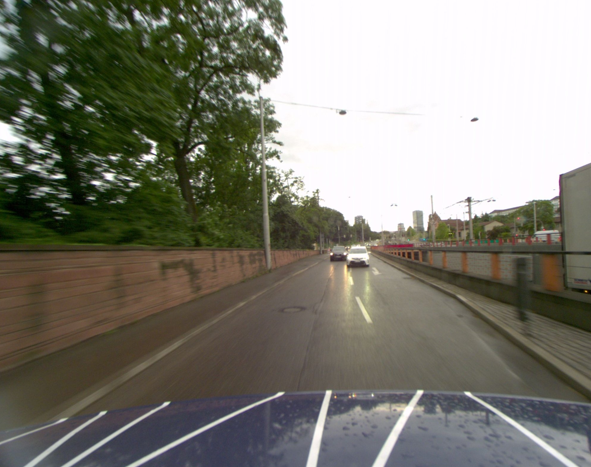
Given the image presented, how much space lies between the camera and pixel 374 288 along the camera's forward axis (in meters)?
10.5

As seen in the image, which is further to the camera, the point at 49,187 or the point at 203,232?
the point at 203,232

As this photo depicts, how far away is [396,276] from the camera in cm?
1372

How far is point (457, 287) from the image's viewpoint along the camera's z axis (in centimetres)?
844

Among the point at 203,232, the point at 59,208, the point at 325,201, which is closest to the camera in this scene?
the point at 59,208

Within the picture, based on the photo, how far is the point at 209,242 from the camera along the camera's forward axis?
41.1ft

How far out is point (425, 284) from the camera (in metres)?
10.3

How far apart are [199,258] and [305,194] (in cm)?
3652

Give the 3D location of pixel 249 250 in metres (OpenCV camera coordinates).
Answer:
(-2.79, 1.12, 17.51)

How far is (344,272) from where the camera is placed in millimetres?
17299

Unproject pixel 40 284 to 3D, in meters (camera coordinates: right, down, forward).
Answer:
(-3.68, 0.77, 4.43)

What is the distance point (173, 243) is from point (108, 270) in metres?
4.20

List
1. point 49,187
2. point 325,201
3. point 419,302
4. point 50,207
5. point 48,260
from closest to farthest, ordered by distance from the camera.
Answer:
point 48,260 < point 419,302 < point 50,207 < point 49,187 < point 325,201

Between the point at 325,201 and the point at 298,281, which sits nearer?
the point at 298,281

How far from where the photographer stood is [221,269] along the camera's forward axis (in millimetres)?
10915

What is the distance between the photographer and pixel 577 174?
5.65m

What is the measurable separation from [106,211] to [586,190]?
42.5 ft

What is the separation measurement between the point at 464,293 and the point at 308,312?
503 cm

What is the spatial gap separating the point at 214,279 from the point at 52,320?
5.88 meters

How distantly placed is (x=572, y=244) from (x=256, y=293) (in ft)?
30.9

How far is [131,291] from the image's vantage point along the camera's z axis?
244 inches

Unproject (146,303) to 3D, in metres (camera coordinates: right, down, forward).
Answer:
(-3.33, 1.62, 6.56)

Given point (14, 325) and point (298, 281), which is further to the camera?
point (298, 281)
